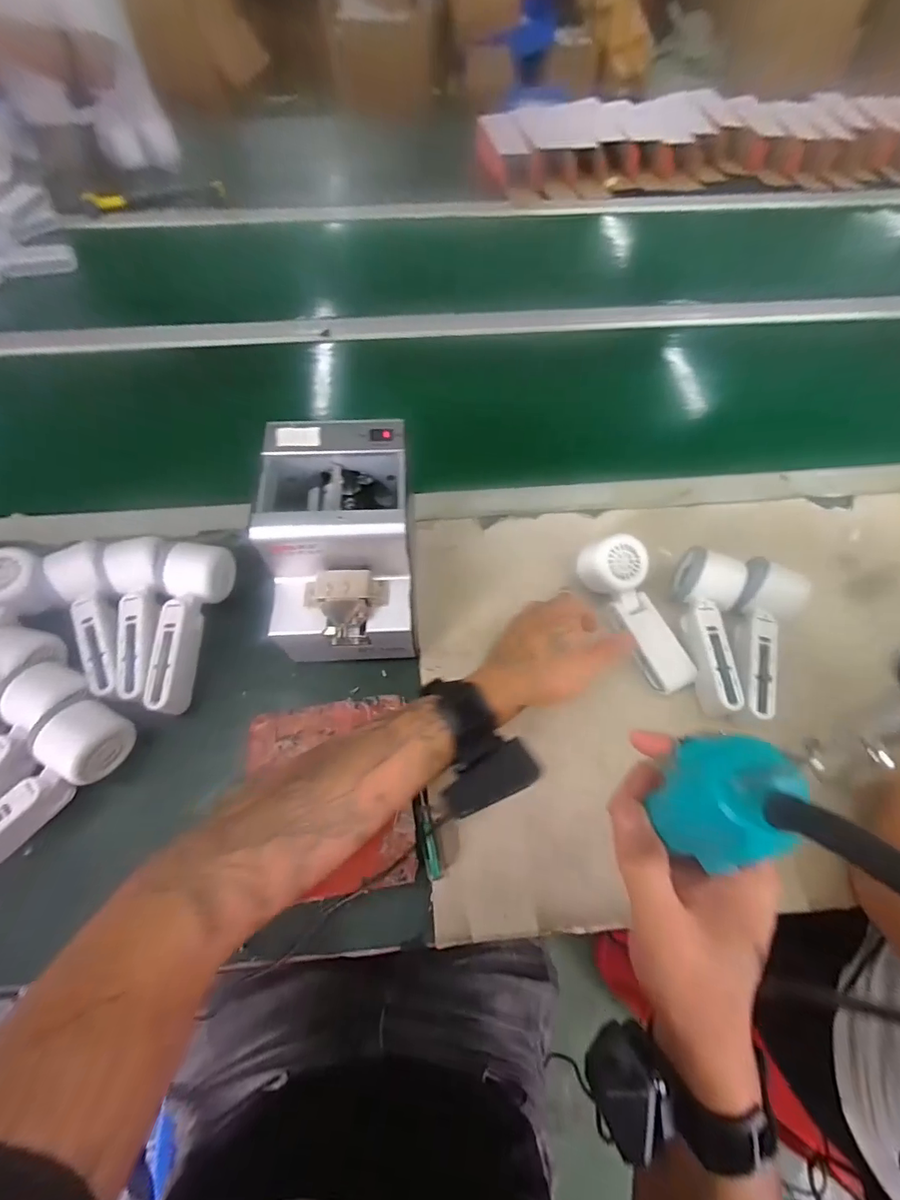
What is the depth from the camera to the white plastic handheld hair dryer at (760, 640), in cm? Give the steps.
Edges: (790, 569), (747, 715)
Physical size across the view ≈ 14.6 cm
Size in pixels = √((790 − 747)² + (715 − 569)²) = 152 px
Focal length ≈ 460 px
Depth = focal length × physical size / size in pixels = 460 × 14.6 / 152 = 44.2 cm
